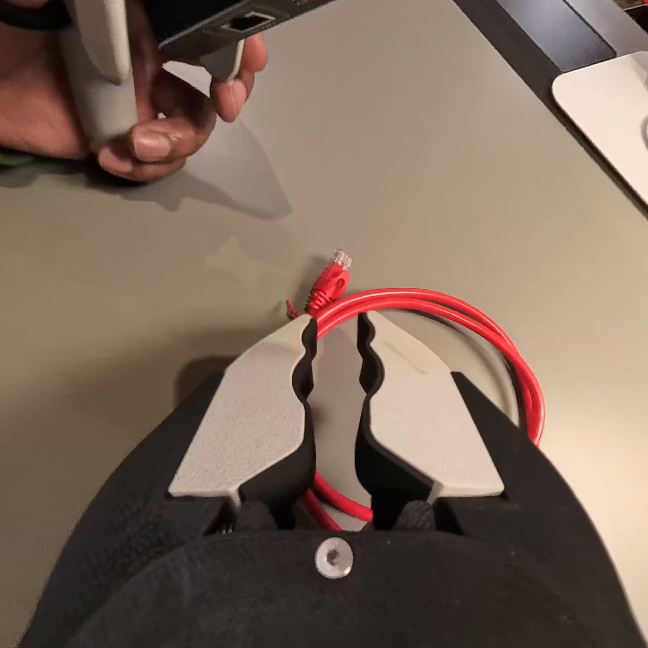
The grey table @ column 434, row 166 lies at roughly 23.4 centimeters from the camera.
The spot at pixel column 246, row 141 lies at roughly 22.5 centimeters from the camera.
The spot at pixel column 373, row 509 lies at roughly 14.9 centimeters from the camera.
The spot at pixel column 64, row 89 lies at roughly 16.7 centimeters from the camera.
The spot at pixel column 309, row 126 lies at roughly 23.6 centimeters from the camera.
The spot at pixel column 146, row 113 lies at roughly 18.1 centimeters from the camera.
